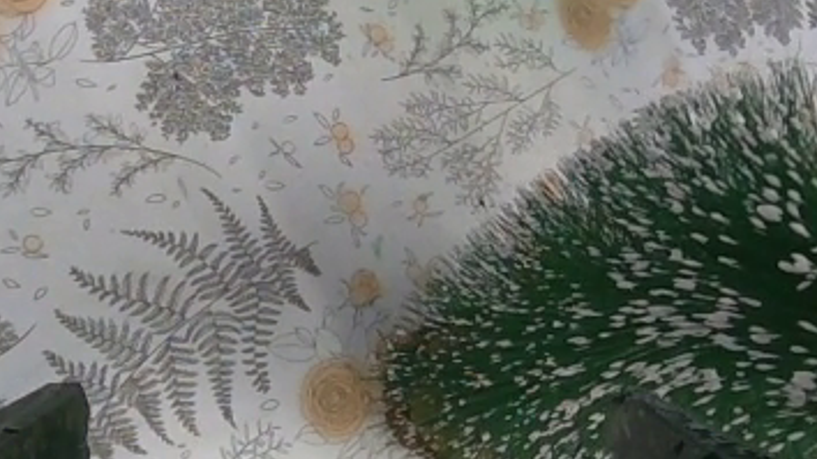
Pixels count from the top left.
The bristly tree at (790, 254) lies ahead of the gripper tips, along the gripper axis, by 5 cm.
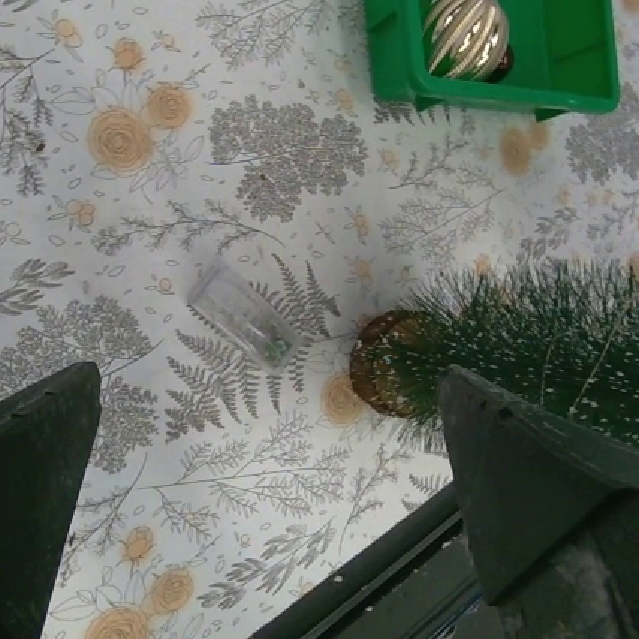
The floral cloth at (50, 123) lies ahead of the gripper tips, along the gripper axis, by 22 cm.
